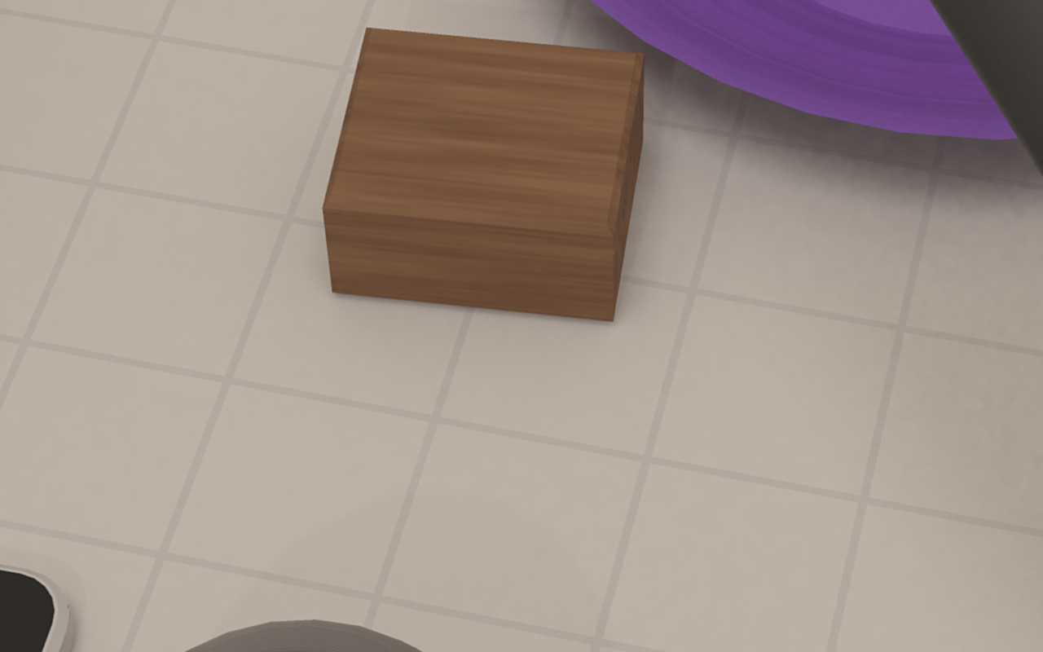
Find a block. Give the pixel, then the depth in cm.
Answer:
(486,174), 51.6 cm

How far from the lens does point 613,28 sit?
570 mm

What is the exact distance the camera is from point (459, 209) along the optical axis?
0.512 m

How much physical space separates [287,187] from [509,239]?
54mm

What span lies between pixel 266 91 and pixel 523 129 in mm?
62

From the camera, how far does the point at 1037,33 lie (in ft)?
1.342

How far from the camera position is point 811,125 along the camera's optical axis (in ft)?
1.820

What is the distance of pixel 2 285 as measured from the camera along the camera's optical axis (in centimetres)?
53.7

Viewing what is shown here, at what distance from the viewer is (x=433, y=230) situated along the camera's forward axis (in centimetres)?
51.5

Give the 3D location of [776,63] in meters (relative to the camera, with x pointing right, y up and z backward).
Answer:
(0.044, 0.046, -0.541)

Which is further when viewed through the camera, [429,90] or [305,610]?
[429,90]

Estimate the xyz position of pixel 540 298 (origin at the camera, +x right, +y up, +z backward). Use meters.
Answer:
(0.003, 0.005, -0.525)

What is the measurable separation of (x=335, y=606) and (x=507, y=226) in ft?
0.225

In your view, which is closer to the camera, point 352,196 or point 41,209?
point 352,196

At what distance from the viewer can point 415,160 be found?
1.701 ft

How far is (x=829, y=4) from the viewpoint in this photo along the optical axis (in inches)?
22.32

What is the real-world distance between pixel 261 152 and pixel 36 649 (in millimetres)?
112

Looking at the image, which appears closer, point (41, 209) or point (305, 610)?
point (305, 610)
